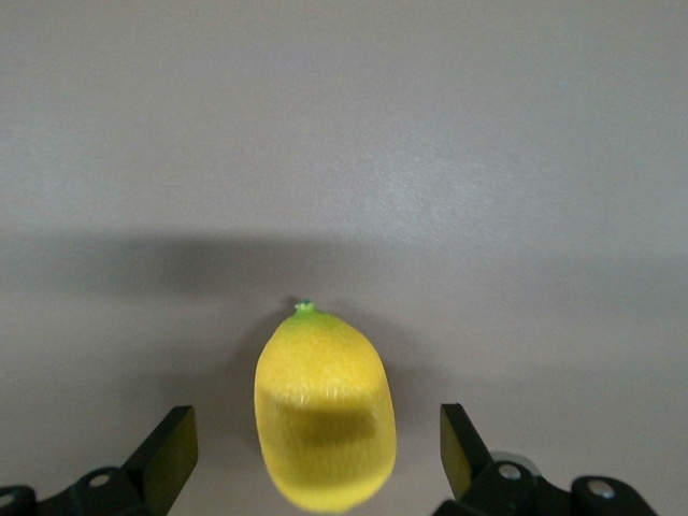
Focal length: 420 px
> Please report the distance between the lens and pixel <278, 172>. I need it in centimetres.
20.3 centimetres
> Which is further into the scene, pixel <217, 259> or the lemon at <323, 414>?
Pixel <217, 259>
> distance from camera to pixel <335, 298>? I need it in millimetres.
210 millimetres
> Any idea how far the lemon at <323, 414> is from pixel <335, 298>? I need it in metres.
0.065 metres
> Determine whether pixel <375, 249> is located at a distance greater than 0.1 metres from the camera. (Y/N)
Y
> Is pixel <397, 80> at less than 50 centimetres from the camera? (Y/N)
Y
